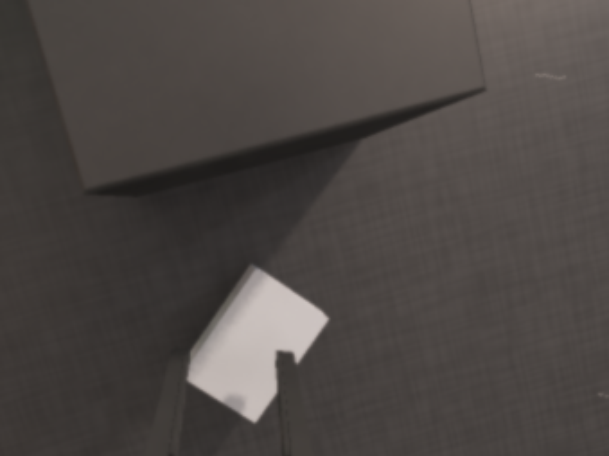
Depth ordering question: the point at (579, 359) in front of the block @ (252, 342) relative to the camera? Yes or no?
no

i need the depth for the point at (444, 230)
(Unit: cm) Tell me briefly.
The range from the camera to the point at (444, 230) is 19.1 centimetres.

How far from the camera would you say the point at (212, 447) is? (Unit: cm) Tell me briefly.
The point at (212, 447) lies at roughly 17.8 centimetres from the camera.

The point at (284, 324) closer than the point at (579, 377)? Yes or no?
yes

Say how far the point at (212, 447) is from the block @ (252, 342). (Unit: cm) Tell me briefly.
From the point at (212, 447) to the block @ (252, 342) it is 4.9 centimetres.

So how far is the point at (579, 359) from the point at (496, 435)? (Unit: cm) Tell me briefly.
Taking depth into account, the point at (579, 359) and the point at (496, 435) are 4.3 centimetres apart.

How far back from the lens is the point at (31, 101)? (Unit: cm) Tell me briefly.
The distance from the camera to the point at (31, 101) is 16.0 centimetres.

